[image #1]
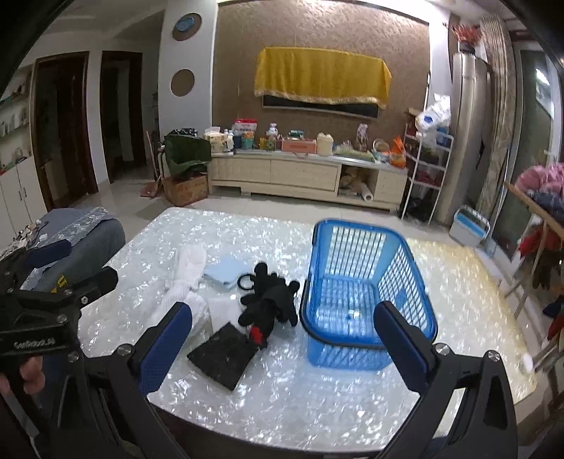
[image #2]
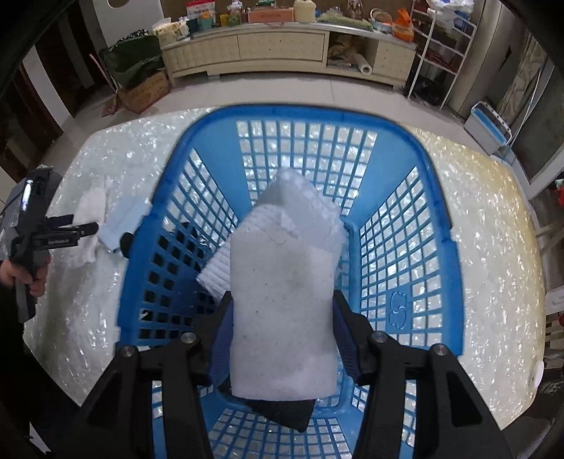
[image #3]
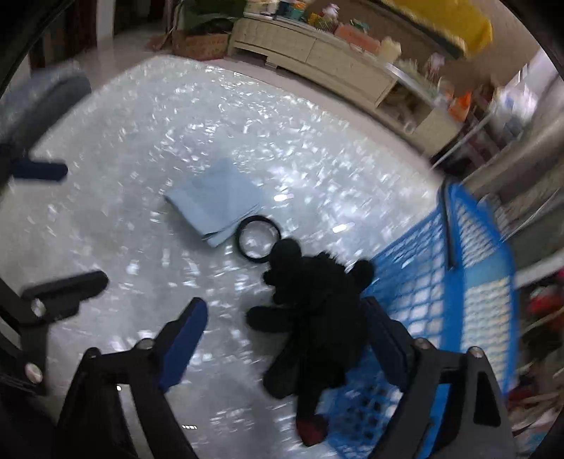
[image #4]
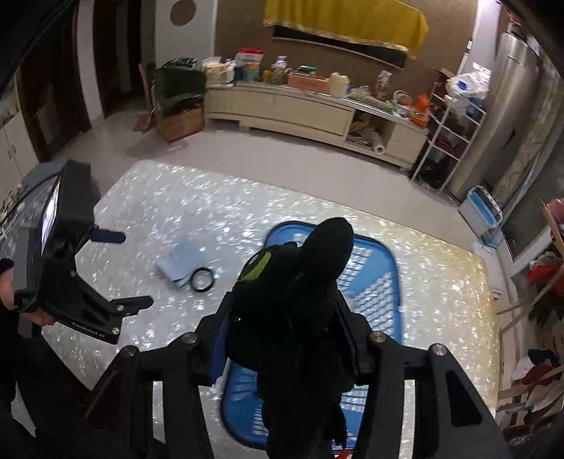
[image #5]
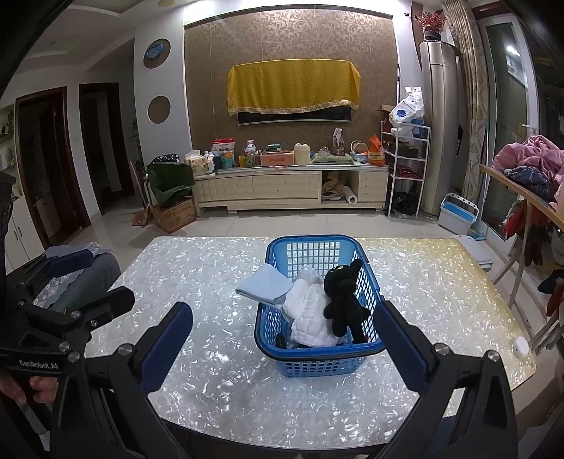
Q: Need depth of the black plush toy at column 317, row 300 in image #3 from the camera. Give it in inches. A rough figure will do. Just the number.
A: 5
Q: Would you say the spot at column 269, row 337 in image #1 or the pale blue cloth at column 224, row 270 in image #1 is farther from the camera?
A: pale blue cloth at column 224, row 270 in image #1
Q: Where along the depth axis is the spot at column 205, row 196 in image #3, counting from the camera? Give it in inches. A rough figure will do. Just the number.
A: 7
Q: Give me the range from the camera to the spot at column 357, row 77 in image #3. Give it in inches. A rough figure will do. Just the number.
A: 41
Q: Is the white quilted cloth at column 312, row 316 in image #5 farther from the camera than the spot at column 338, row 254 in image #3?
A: yes
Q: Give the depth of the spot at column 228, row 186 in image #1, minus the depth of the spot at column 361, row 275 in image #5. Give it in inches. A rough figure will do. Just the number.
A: 66
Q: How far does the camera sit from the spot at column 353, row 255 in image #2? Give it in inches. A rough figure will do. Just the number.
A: 9
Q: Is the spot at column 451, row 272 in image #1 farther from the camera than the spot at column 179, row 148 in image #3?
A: yes
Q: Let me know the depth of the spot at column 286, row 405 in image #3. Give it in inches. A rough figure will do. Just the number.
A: 6
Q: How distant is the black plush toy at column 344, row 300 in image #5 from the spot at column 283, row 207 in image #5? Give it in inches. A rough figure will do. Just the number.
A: 62
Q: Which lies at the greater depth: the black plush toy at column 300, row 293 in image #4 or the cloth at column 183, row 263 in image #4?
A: cloth
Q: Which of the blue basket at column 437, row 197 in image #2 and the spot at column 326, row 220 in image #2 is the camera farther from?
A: spot at column 326, row 220 in image #2
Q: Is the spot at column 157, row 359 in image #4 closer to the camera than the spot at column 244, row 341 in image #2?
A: yes
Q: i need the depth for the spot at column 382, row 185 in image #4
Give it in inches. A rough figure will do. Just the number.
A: 52
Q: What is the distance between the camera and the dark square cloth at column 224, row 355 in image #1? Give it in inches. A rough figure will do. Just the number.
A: 12
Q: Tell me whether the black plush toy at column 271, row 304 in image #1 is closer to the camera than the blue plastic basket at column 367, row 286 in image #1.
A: yes
